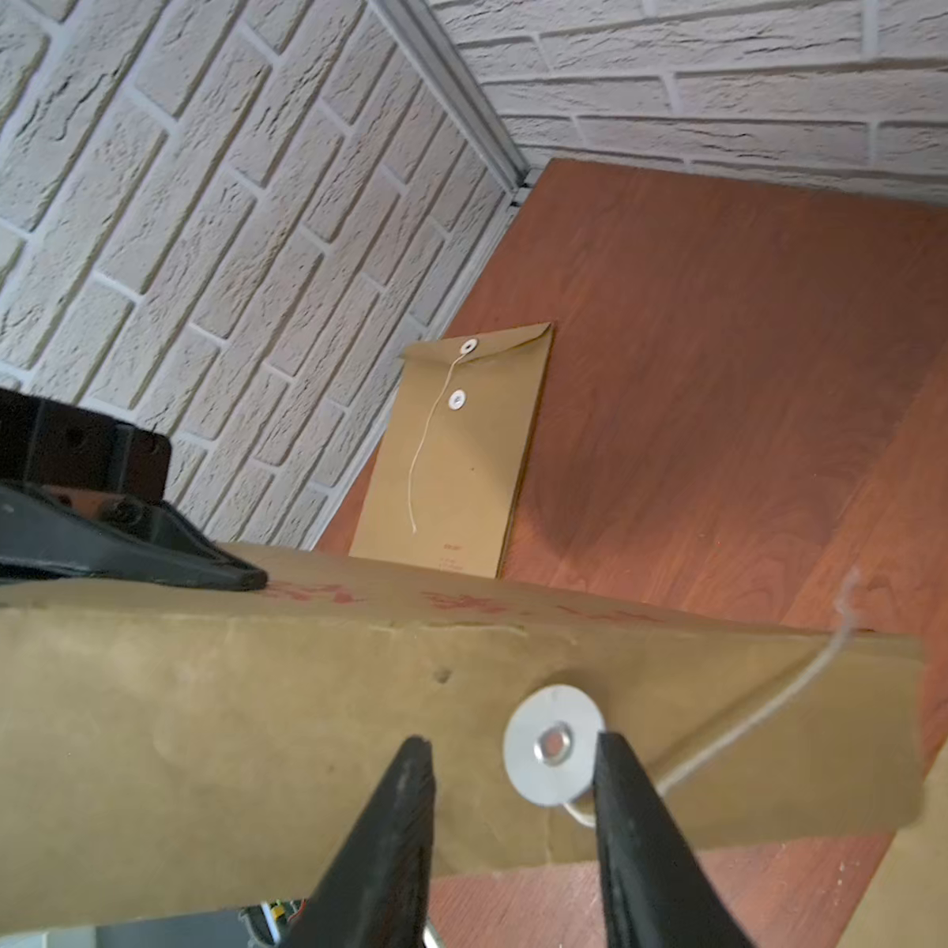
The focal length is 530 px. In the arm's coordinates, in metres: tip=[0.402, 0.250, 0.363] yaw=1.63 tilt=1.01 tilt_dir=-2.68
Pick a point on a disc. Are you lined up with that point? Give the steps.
Disc: at (552, 732)
Where the gripper would land if it went straight down: (785, 741)
Offset right in the image ≈ -0.015 m
Offset up in the image ≈ 0.005 m
Image right, in the arm's axes = (cos(yaw), sin(yaw)) = (cos(1.63), sin(1.63)) = (-0.059, 0.998)
Image up, in the arm's axes = (-sin(yaw), cos(yaw)) = (-0.998, -0.059)
Move = offset right * image right + offset up * image up = -0.015 * (-0.059, 0.998) + 0.005 * (-0.998, -0.059) = (-0.004, -0.015) m
Goal = tip + move = (0.402, 0.250) + (-0.004, -0.015) = (0.398, 0.235) m
Length of the move = sqrt((-0.004)^2 + (-0.015)^2) = 0.016 m
Lined up (within 0.02 m)? 0.016 < 0.02, so yes
